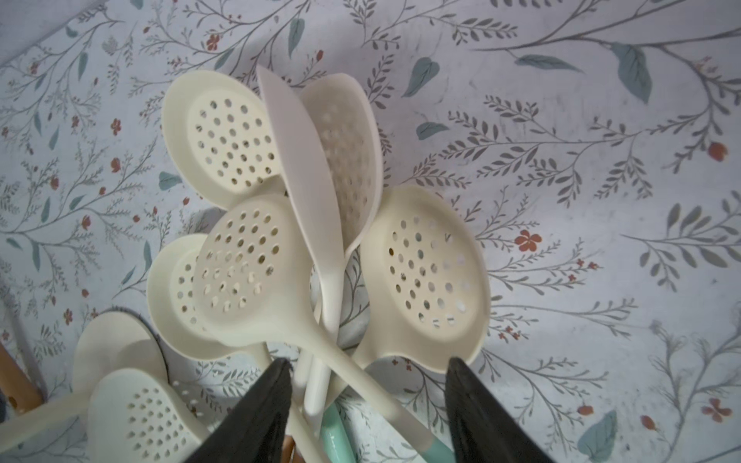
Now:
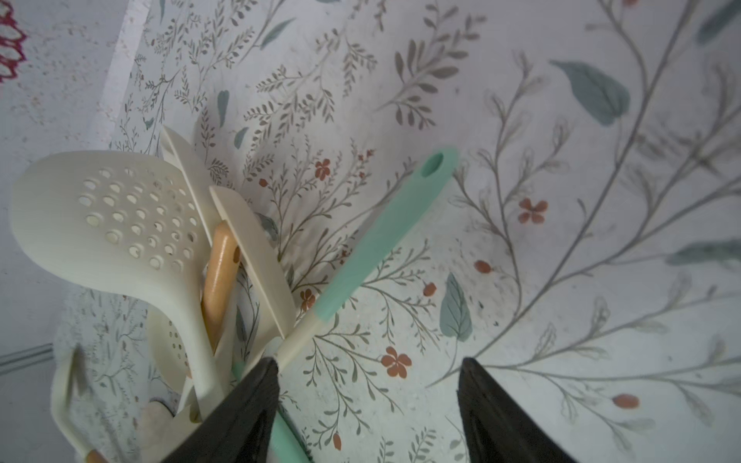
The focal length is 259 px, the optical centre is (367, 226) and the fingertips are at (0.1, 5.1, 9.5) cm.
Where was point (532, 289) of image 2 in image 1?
[679, 460]
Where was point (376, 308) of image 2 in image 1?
[518, 393]
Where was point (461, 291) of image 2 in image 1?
[616, 428]
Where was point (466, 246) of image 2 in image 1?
[643, 400]
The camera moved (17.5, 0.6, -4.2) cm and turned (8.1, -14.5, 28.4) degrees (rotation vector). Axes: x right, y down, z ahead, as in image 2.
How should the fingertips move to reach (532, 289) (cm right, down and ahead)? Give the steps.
Same point in image 1: (679, 460)
Lens distortion: small
Without the rotation = (679, 460) rotated by (-8.1, 14.5, -28.4) degrees = (1191, 358)
Shift in x = 1191 - 532 = 659 px
Pixels from centre = 1191 - 367 = 824 px
Depth = (focal length * move right - pixels from centre * move ahead) / shift = (259 * 17.5 - 824 * (-4.2)) / 659 = (4532.5 - (-3460.8)) / 659 = 7993.3 / 659 = 12.1 cm
Right of the camera ≈ 7.7 cm
Down from the camera ≈ 2.7 cm
From the fingertips = (right, down, depth) - fingertips = (7.7, 2.7, 12.1) - (0.1, 5.1, 9.5) = (7.6, -2.4, 2.6) cm
If I closed now, would that point be between the fingertips? no
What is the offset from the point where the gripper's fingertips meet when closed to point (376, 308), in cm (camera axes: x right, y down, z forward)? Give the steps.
Same point in image 1: (518, 393)
Lens distortion: small
Without the rotation = (518, 393) rotated by (-8.1, 14.5, -28.4) degrees = (751, 353)
Shift in x = 751 - 376 = 375 px
Pixels from centre = 751 - 367 = 384 px
Depth = (focal length * move right - pixels from centre * move ahead) / shift = (259 * 17.5 - 384 * (-4.2)) / 375 = (4532.5 - (-1612.8)) / 375 = 6145.3 / 375 = 16.4 cm
Right of the camera ≈ 0.5 cm
Down from the camera ≈ 4.8 cm
From the fingertips = (right, down, depth) - fingertips = (0.5, 4.8, 16.4) - (0.1, 5.1, 9.5) = (0.4, -0.3, 6.9) cm
If I closed now, would that point be between the fingertips? no
